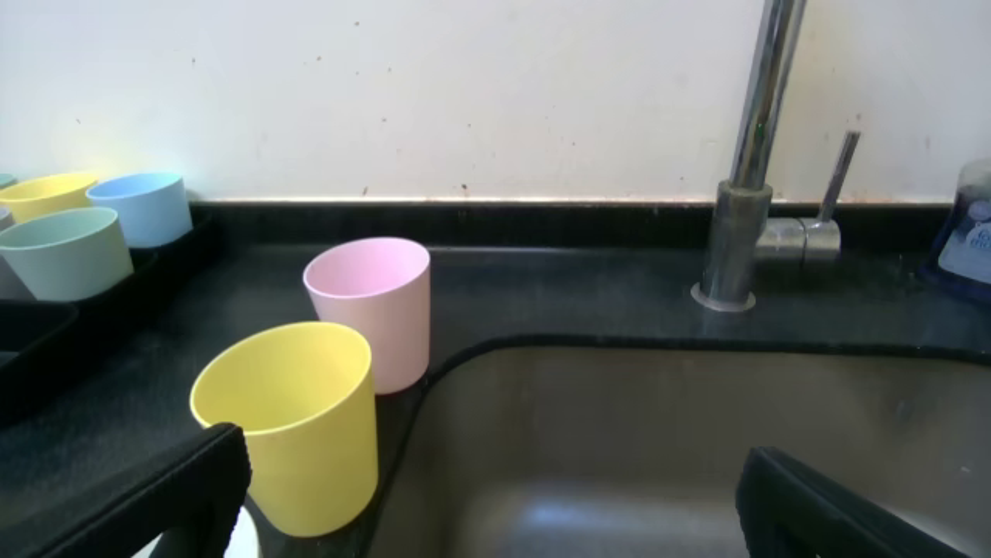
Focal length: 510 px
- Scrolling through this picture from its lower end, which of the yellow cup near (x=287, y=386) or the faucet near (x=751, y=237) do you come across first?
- The yellow cup.
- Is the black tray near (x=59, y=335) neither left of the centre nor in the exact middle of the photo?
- No.
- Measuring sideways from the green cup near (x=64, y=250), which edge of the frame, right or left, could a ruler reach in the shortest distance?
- Left.
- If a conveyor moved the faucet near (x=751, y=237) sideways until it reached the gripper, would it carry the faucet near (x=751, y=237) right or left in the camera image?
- Left.
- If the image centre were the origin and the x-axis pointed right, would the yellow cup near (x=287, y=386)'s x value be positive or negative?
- Negative.
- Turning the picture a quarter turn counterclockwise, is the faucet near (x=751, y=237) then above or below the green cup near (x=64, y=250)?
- Above.
